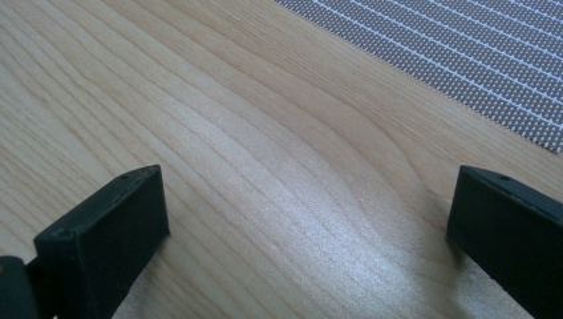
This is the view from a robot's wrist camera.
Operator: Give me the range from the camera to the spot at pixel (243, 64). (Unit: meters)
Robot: 0.128 meters
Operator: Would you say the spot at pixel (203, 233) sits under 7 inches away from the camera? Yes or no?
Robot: yes
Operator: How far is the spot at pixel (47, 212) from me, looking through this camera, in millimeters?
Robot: 98 millimeters
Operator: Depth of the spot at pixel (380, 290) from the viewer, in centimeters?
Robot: 8.7 centimeters
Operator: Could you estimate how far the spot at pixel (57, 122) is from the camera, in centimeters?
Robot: 11.5 centimeters
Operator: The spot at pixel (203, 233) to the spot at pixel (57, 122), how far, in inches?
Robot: 3.0 inches
